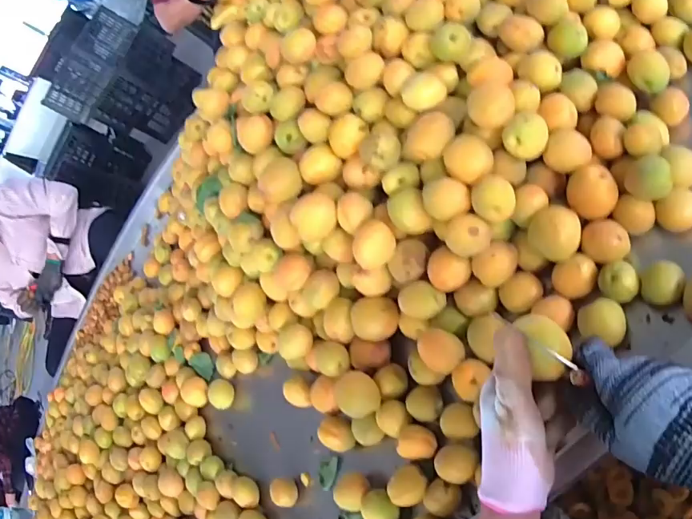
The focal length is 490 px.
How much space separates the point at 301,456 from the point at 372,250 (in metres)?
0.312

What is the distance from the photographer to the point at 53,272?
56.38 inches

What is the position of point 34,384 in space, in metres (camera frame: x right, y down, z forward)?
(-2.805, 0.892, 3.568)

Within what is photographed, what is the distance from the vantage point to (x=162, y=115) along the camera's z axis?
2.371 metres

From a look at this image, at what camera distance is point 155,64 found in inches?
86.67

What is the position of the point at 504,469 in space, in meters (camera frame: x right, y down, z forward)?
(0.101, 0.139, 0.293)

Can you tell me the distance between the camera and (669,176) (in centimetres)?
36.8

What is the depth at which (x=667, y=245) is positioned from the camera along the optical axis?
1.365ft

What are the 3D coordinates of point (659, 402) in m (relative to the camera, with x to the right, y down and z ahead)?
(0.187, 0.085, 0.244)

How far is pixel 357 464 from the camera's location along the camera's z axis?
1.841ft

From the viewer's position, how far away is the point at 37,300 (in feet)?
4.551

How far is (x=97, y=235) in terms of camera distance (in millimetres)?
1457

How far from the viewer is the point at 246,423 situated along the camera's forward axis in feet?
2.394
